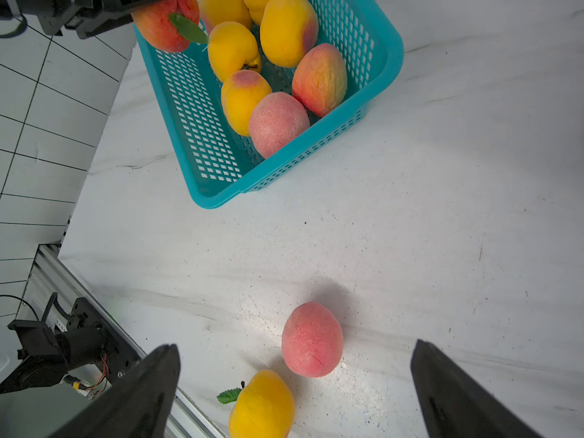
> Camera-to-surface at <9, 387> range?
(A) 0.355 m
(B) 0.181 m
A
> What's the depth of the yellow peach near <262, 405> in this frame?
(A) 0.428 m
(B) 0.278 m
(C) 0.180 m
B
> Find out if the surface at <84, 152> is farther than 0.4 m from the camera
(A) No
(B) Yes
B
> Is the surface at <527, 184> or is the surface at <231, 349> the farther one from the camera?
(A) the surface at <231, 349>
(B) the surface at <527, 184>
A
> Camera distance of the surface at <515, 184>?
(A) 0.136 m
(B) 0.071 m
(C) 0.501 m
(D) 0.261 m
D
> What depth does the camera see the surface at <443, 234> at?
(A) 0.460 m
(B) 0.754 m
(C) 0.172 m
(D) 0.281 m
D
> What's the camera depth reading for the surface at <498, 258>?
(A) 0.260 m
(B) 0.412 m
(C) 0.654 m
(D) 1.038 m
A
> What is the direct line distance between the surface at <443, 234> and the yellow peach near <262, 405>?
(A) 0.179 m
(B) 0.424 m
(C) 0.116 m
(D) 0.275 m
D
